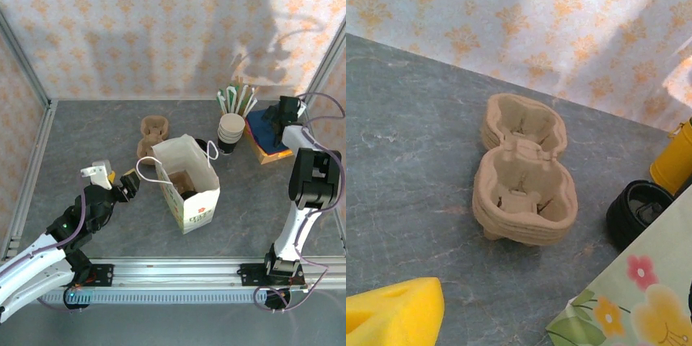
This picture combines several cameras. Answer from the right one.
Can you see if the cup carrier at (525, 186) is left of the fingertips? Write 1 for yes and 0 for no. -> 1
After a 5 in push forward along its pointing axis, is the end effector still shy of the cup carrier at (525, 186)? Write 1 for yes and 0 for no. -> 1
